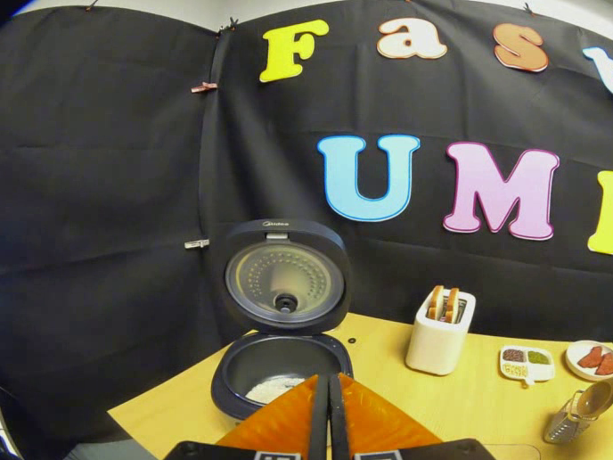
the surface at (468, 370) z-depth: 536 millimetres
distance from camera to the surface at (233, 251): 439 millimetres
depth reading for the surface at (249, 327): 518 millimetres
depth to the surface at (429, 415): 409 millimetres
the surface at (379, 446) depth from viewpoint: 65 millimetres
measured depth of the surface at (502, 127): 663 millimetres
